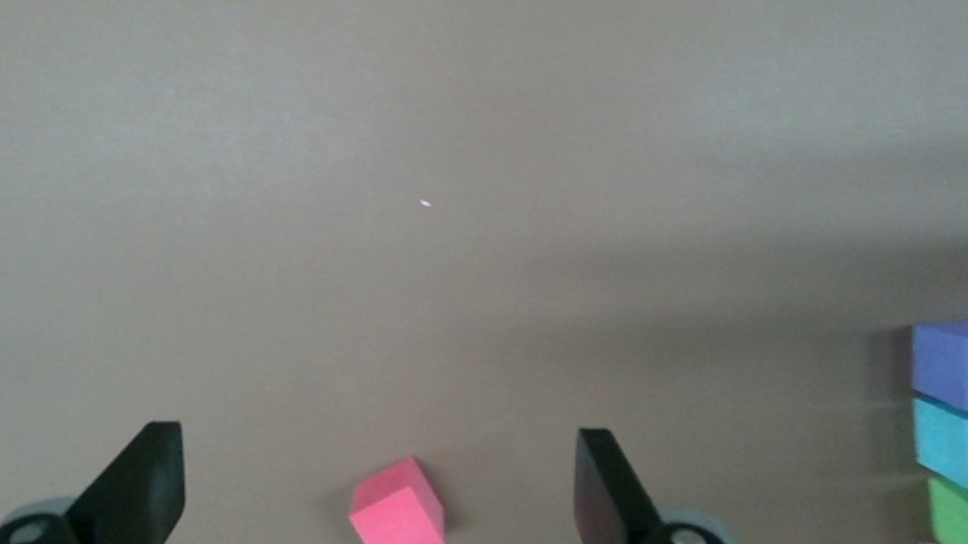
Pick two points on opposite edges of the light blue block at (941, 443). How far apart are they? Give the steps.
Actual span ~ 6.4 cm
Edges: (941, 403), (941, 474)
Apparent span = 474 - 403 = 71 px
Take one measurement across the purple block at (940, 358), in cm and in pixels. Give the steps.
Actual span ~ 6.6 cm
Edges: (940, 324), (940, 400)
Apparent span = 400 - 324 = 76 px
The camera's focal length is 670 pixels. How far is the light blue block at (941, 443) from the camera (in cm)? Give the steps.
Depth = focal length * actual span / apparent span = 670 * 6.4 / 71 = 60.4 cm
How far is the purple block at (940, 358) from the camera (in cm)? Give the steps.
Depth = focal length * actual span / apparent span = 670 * 6.6 / 76 = 58.2 cm
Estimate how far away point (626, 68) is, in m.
0.601
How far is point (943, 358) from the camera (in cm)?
57.5
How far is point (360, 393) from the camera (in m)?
0.620
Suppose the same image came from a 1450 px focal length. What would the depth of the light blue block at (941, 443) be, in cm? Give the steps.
Depth = focal length * actual span / apparent span = 1450 * 6.4 / 71 = 130.7 cm
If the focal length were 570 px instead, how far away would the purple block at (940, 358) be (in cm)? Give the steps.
Depth = focal length * actual span / apparent span = 570 * 6.6 / 76 = 49.5 cm
